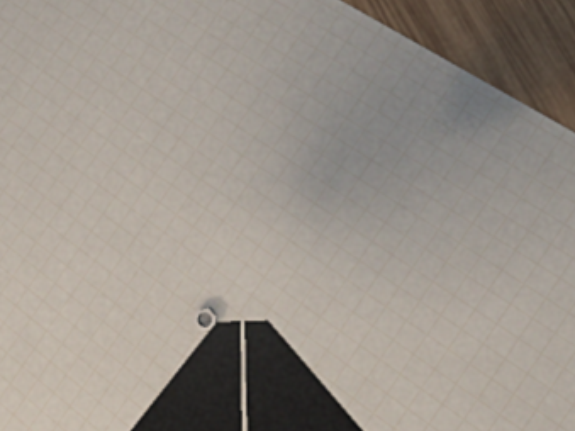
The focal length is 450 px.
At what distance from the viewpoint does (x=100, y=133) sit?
225mm

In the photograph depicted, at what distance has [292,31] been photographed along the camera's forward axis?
0.734 feet

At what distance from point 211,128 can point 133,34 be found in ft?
0.217

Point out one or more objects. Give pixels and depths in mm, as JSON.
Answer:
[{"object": "nut", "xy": [199, 323], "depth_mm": 209}]

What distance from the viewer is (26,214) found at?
223 millimetres

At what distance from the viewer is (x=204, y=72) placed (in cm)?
22.4

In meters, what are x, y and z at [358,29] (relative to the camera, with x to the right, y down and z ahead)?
(0.034, -0.090, 0.222)

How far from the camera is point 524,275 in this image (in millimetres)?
207

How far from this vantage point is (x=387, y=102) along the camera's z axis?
0.714 feet

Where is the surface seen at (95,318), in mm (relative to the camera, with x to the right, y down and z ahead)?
(-94, 50, 216)

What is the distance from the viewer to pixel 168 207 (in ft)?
0.719

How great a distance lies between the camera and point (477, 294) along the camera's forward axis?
0.681 feet
